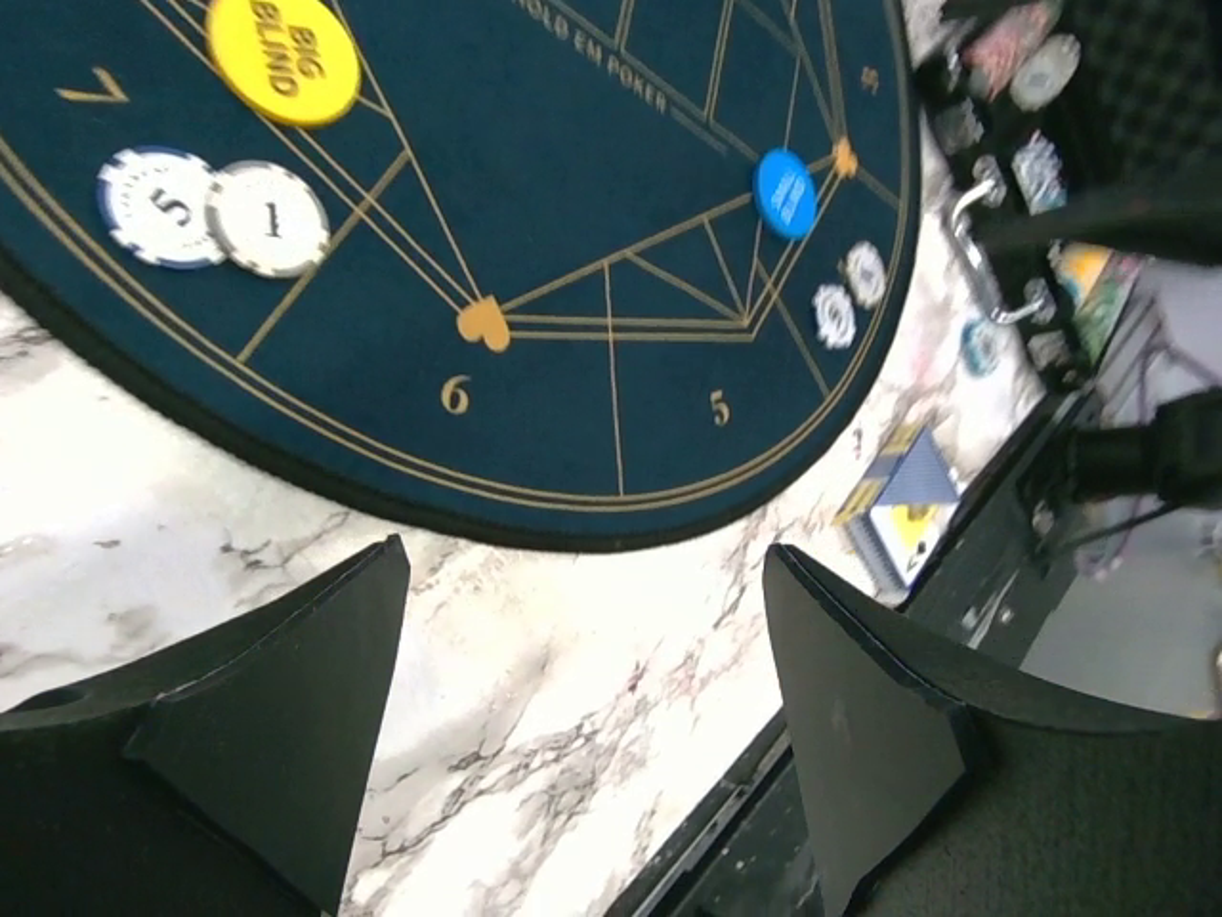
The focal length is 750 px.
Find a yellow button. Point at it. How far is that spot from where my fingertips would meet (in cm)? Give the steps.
Where the fingertips would meet: pixel (583, 562), depth ≈ 14.9 cm
Yellow button: pixel (283, 52), depth ≈ 26.4 cm
Forward = object depth - fingertip depth = 26.4 - 14.9 = 11.5 cm
Right of the fingertips ≈ -11.2 cm
Down from the fingertips ≈ -16.7 cm
Total distance = √(forward² + right² + down²) = √(11.5² + (-11.2)² + (-16.7)²) = 23.2 cm
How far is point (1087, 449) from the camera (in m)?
0.620
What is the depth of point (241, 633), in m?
0.097
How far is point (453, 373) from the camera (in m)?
0.300
